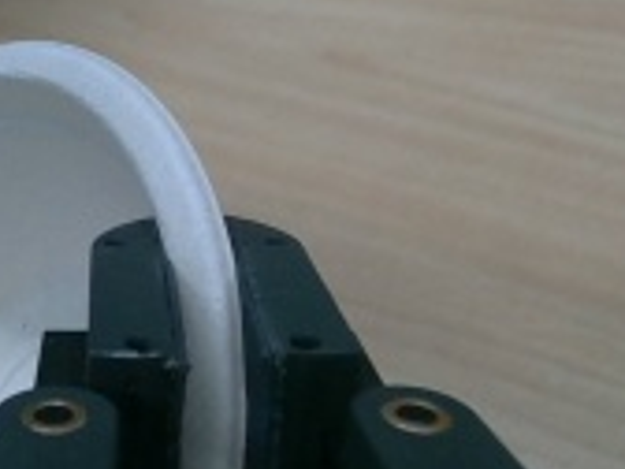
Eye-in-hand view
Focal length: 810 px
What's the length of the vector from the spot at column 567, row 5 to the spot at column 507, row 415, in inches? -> about 6.5 inches
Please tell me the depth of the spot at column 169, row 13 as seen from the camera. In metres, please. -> about 0.334 metres
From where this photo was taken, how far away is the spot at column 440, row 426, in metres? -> about 0.072 metres
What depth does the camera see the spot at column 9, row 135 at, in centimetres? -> about 17.2 centimetres
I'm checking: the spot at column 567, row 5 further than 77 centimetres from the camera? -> nope
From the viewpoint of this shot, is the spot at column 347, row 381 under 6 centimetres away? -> nope
